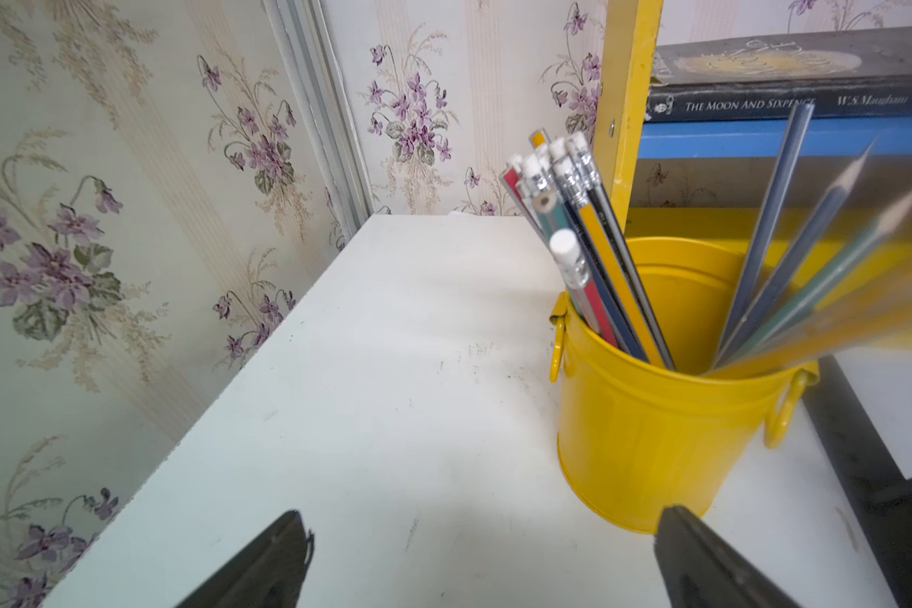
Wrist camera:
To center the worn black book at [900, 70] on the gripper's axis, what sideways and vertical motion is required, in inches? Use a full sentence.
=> The alignment correction needed for the worn black book at [900, 70] in the tool frame is 9.2 in to the right and 4.4 in up.
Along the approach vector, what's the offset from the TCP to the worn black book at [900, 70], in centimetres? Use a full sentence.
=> The fingertips would draw level with the worn black book at [900, 70] after a forward move of 17.9 cm.
